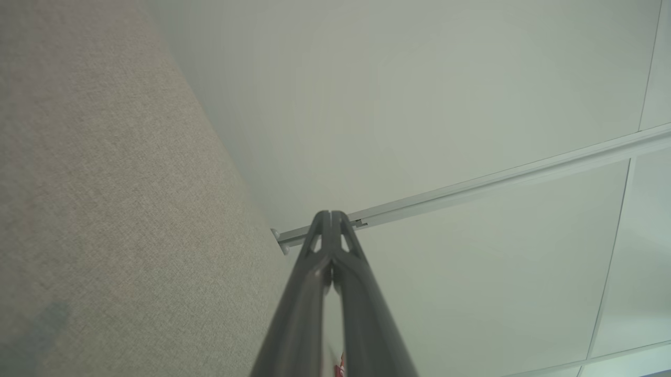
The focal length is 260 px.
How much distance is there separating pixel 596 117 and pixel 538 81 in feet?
0.535

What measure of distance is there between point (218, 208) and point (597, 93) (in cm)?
73.7

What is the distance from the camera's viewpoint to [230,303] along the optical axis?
0.241m

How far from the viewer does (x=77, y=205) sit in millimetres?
144

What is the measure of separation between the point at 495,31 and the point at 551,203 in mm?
457

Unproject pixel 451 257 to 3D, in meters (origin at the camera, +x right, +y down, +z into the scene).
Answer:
(0.344, 0.223, 0.767)

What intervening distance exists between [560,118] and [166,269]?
737 mm

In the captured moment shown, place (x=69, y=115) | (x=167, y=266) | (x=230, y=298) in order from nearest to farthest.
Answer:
(x=69, y=115) → (x=167, y=266) → (x=230, y=298)

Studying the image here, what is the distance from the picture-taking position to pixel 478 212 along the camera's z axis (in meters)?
0.695

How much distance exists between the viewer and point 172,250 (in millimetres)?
198

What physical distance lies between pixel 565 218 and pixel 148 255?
886 mm

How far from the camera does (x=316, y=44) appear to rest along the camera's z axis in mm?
527

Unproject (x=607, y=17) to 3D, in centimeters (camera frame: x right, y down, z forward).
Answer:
(51.8, -31.4, 45.5)

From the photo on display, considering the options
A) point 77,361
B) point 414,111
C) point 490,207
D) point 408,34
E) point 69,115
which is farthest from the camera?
point 490,207

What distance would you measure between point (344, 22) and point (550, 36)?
0.394 meters

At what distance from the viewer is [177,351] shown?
0.177 metres

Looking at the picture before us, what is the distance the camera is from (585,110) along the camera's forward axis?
1.744 feet

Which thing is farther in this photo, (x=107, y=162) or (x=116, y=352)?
(x=107, y=162)

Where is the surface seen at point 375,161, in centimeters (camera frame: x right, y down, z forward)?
(10.1, -5.0, 64.1)

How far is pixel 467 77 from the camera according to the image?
531 mm

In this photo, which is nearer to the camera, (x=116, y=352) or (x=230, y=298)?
(x=116, y=352)

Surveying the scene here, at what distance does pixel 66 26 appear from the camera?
16.5cm

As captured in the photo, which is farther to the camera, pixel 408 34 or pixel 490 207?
pixel 490 207
